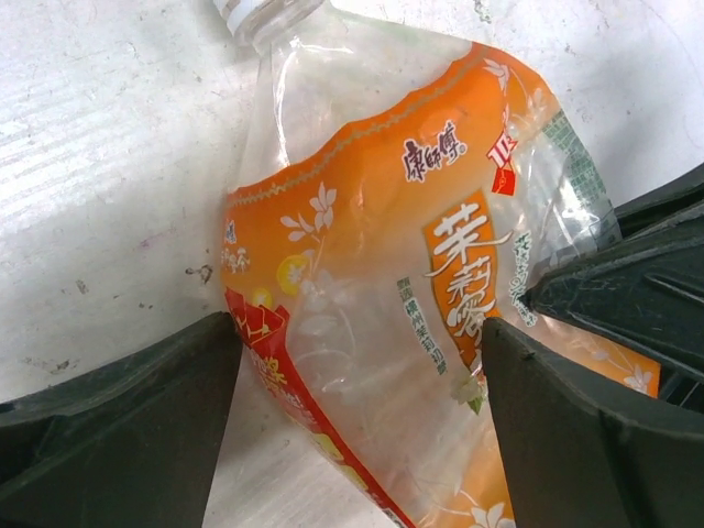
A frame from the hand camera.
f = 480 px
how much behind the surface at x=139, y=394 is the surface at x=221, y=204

0.062m

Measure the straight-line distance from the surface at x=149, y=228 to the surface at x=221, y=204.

0.023m

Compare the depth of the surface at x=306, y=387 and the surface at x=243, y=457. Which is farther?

The surface at x=243, y=457

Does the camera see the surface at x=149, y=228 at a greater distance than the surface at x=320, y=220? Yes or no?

Yes

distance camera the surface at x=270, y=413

0.164m

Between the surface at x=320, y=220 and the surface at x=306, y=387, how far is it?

0.042m

